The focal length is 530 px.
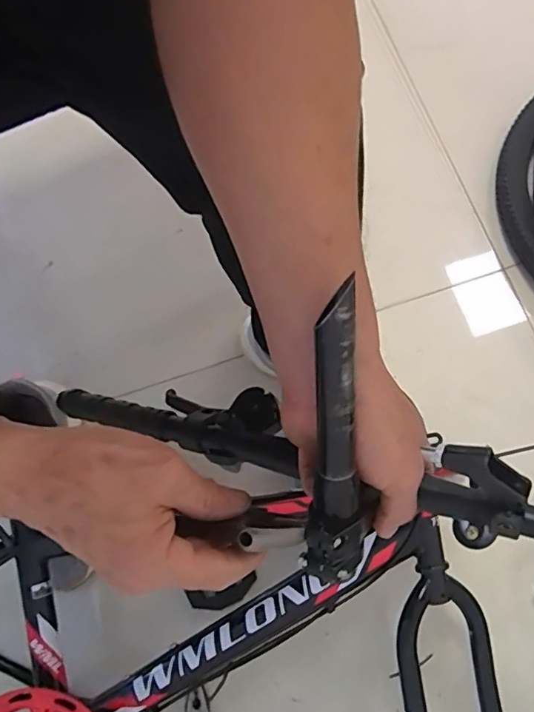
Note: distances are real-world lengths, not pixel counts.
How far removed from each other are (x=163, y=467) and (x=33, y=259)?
0.742 metres

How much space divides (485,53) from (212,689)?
1.225 m

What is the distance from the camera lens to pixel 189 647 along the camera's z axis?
1.871 ft

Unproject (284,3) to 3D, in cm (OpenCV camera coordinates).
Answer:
(1.1, -14.9, 25.6)

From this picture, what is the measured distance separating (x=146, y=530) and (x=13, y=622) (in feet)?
1.963

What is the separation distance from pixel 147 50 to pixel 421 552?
0.526m

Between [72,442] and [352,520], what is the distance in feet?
0.528

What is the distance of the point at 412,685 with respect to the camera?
1.739ft

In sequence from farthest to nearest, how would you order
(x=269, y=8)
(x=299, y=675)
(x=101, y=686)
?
(x=101, y=686) → (x=299, y=675) → (x=269, y=8)

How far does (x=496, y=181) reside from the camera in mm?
891

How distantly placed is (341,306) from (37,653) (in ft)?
1.885

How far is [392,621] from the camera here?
2.177 ft

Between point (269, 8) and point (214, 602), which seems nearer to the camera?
point (269, 8)

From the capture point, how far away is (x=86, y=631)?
2.495 ft

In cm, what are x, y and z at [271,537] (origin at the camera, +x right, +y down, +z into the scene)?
(0.3, 10.6, 29.5)

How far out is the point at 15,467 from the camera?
264 mm

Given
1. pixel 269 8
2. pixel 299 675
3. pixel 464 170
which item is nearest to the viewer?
pixel 269 8

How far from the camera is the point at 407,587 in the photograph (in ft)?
2.201

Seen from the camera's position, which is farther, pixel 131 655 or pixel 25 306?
pixel 25 306

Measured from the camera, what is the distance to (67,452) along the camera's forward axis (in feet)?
0.894

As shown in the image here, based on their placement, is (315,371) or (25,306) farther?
(25,306)

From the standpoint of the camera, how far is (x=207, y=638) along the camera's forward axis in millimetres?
571

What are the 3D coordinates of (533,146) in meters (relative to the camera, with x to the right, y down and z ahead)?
(0.457, -0.345, 0.912)
